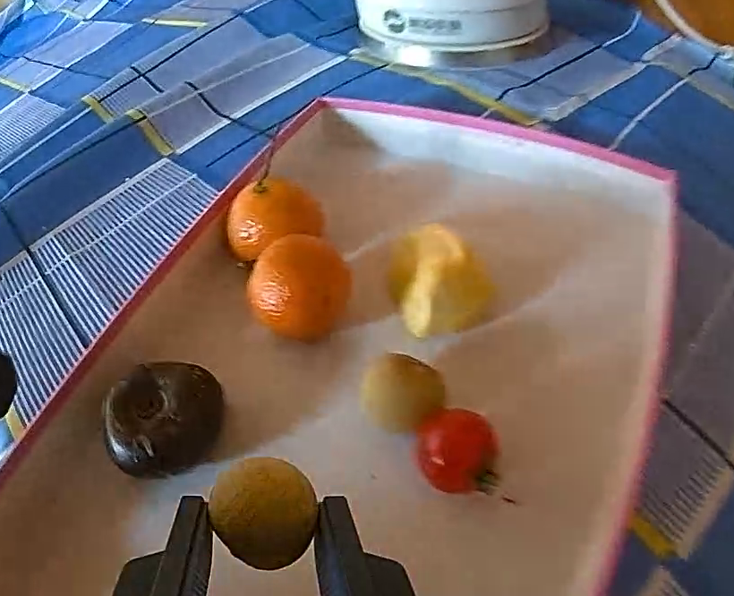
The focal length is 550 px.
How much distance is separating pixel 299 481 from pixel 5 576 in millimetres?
141

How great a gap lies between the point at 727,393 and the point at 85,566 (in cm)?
25.7

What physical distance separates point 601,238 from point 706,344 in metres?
0.067

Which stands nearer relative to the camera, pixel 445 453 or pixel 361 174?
pixel 445 453

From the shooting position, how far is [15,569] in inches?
6.18

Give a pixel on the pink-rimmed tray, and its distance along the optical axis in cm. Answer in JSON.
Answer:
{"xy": [645, 421], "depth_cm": 15.0}

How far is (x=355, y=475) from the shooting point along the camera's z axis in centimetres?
17.8

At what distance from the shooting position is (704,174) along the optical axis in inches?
10.56

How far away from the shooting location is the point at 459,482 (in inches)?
6.16

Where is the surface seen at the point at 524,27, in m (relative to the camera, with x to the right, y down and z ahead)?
(0.118, -0.192, 0.349)

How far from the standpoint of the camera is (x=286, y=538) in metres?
0.106

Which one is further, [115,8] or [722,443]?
[115,8]

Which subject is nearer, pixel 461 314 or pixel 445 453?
pixel 445 453

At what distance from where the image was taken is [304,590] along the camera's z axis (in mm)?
153

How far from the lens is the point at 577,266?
22.8 cm

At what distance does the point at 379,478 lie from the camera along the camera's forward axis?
176 mm

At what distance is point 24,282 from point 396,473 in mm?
230

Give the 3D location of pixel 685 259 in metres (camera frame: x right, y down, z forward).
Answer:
(0.154, -0.022, 0.233)
